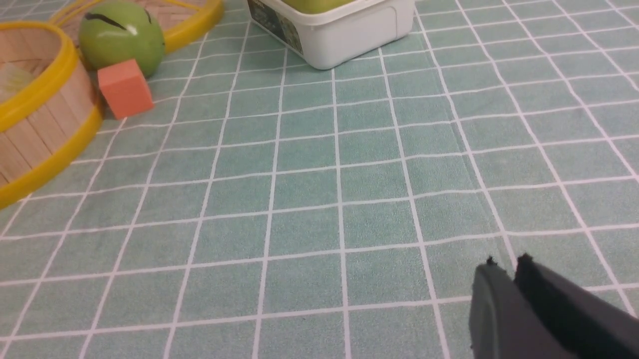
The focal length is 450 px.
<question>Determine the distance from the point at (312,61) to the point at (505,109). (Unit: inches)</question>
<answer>7.4 inches</answer>
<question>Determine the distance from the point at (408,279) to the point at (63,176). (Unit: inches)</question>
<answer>11.9 inches</answer>
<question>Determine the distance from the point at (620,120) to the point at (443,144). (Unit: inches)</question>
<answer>5.1 inches</answer>
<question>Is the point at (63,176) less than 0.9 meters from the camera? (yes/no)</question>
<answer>yes</answer>
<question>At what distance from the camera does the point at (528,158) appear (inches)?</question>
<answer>12.6 inches</answer>
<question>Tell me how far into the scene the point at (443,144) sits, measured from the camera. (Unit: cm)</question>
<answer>34.3 centimeters</answer>
